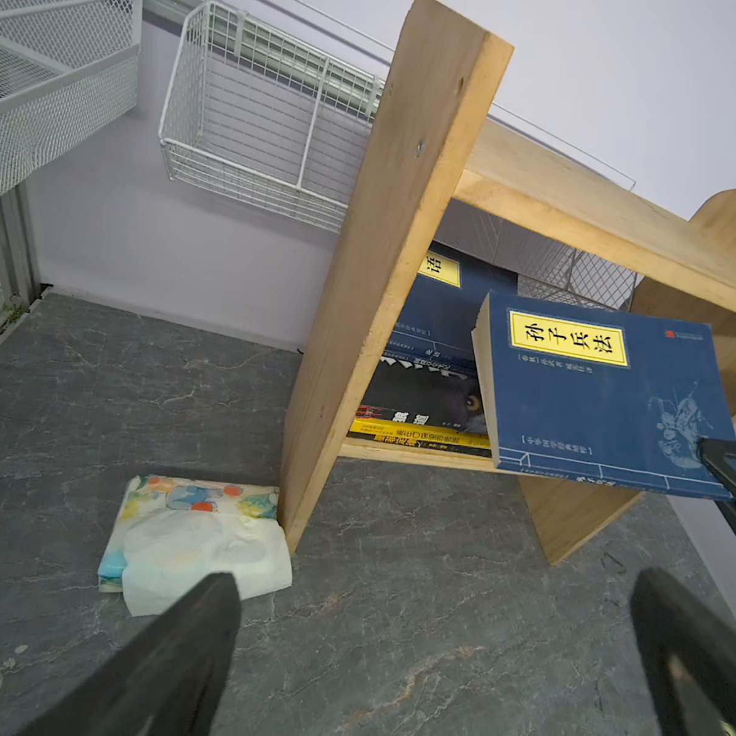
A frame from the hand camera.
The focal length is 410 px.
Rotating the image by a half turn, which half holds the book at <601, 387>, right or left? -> Left.
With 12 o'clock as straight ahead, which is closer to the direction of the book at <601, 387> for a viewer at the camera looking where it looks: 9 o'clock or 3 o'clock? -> 3 o'clock.
